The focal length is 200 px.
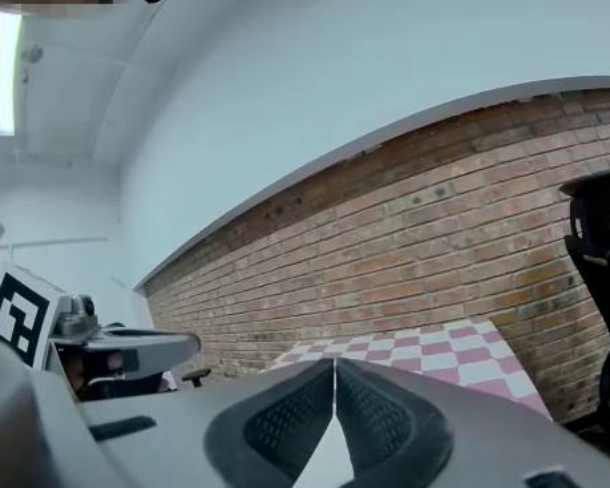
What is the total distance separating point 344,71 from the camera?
1.958 ft

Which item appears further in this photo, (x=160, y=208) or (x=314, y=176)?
(x=160, y=208)

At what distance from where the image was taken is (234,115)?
90.3 cm

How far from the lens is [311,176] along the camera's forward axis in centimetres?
83.3

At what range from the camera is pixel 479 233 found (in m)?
0.502

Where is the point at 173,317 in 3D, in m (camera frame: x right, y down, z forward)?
(-1.269, 0.666, 1.707)

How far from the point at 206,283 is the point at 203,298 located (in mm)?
126

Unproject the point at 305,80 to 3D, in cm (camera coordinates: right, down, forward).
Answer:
(-1.8, -64.5, 68.5)

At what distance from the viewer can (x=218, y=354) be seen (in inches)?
51.24

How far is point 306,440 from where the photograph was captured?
0.068 m

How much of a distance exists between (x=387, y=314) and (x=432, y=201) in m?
0.435

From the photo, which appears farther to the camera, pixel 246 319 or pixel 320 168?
pixel 246 319

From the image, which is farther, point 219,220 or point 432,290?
point 219,220

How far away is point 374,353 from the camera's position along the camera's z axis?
56.3 cm

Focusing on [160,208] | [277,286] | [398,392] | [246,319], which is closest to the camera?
[398,392]

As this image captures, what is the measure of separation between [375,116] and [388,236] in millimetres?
401

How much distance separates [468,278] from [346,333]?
51.0 centimetres

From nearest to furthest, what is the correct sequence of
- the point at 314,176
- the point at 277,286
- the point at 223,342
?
the point at 314,176 → the point at 277,286 → the point at 223,342

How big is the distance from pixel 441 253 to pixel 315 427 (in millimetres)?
669

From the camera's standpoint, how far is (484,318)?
0.469 m

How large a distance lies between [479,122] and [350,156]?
47.2cm

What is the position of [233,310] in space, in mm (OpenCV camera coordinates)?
(-438, 392, 1157)

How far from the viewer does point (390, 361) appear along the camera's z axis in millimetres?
484
